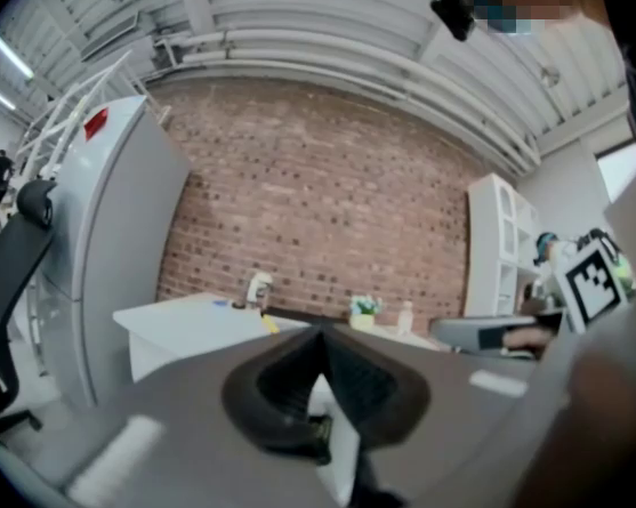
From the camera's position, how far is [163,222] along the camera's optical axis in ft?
2.457

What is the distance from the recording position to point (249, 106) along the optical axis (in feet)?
3.218

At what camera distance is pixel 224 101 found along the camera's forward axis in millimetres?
959

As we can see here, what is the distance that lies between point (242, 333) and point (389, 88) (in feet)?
6.303

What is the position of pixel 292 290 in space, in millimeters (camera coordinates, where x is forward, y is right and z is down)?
(941, -139, 204)

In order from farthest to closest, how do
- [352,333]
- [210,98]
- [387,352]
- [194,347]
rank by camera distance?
1. [210,98]
2. [194,347]
3. [352,333]
4. [387,352]

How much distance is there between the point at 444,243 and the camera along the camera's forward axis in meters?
1.097

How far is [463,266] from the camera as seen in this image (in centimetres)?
111.0

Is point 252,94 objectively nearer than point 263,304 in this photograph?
No

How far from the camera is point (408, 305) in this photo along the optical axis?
31.31 inches

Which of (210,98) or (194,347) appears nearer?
(194,347)

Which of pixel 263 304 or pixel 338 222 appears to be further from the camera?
pixel 338 222

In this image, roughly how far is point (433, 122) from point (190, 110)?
2186 mm

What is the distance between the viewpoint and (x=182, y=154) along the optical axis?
28.35 inches

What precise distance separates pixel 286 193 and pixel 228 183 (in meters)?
0.367

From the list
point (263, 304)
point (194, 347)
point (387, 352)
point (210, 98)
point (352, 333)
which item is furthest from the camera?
point (210, 98)

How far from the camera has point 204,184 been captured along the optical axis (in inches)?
35.88

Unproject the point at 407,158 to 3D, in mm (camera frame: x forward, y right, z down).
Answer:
(1108, 684, -723)

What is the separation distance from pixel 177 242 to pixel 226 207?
1.242 ft

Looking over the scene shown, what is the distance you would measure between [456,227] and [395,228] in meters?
0.586

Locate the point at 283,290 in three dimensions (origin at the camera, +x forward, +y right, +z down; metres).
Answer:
(0.935, -0.189, 0.204)

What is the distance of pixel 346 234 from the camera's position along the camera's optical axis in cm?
100.2

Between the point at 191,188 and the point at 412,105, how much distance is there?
193.2cm
